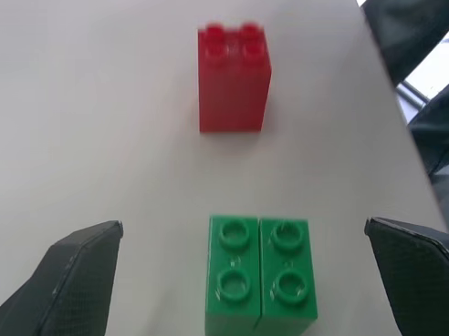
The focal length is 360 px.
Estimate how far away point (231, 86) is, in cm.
16.9
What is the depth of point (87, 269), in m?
0.074
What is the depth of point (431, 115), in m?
0.897
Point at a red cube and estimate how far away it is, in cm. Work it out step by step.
Position in the image: (233, 56)
Opposite edges: (233, 29), (235, 130)
Span in pixels = sqrt((235 - 233)^2 + (130 - 29)^2) = 101 px
Real span: about 4.9 cm
Depth = focal length * real span / span in pixels = 360 * 4.9 / 101 = 17.5 cm
